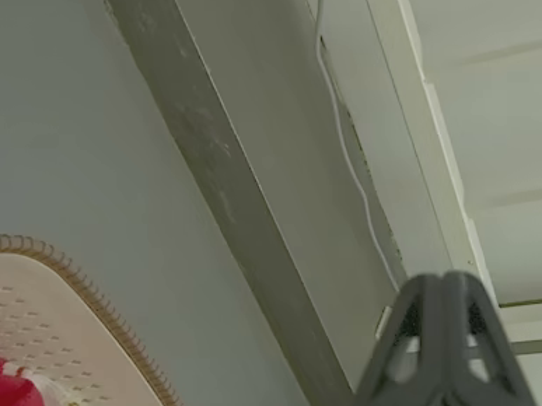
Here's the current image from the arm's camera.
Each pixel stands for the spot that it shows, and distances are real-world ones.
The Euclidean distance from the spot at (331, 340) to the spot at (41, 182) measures 38.7 centimeters.
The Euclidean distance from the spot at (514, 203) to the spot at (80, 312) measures 54.2 centimeters.
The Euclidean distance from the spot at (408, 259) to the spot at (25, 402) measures 72.5 centimeters.
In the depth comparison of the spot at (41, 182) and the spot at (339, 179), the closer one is the spot at (41, 182).
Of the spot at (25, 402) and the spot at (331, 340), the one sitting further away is the spot at (331, 340).
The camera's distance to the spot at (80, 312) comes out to 44.4 centimeters.
